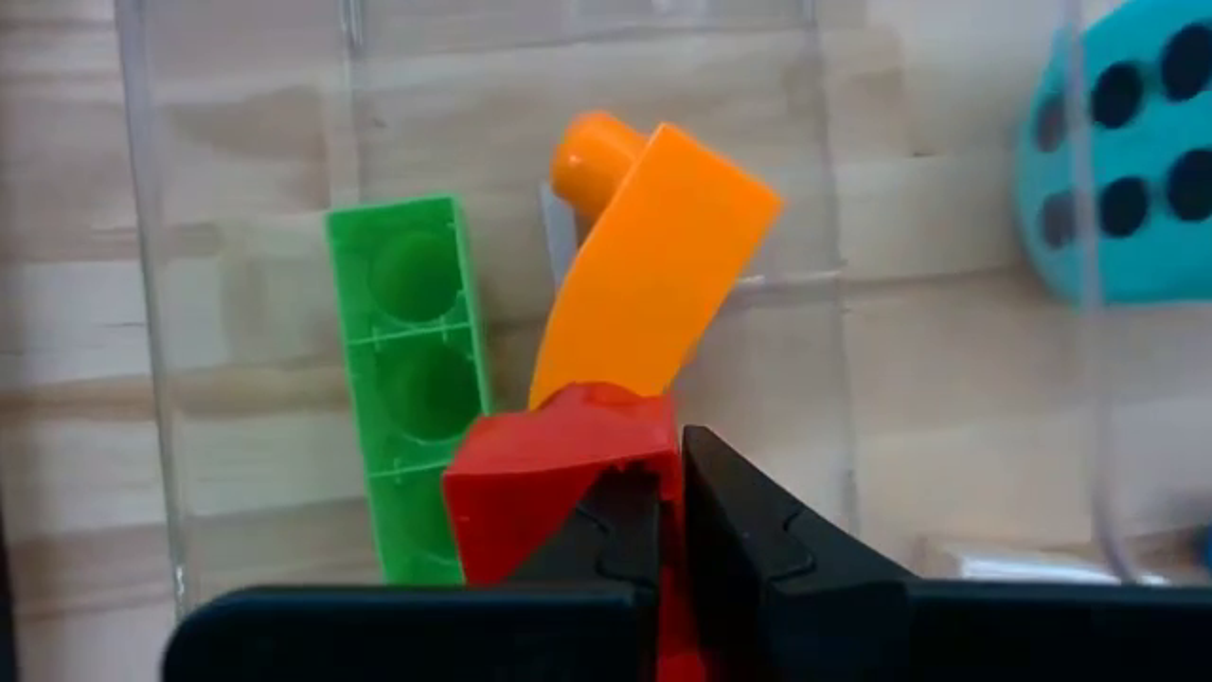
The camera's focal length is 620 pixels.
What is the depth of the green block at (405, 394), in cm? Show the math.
True size ≈ 3.2 cm
Edges: (352, 401), (485, 385)
Apparent size = sqrt((485 - 352)^2 + (401 - 385)^2) = 134 px
Depth = focal length * true size / apparent size = 620 * 3.2 / 134 = 14.8 cm
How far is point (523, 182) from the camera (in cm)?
18.9
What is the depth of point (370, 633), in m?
0.04
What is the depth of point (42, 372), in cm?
18.1
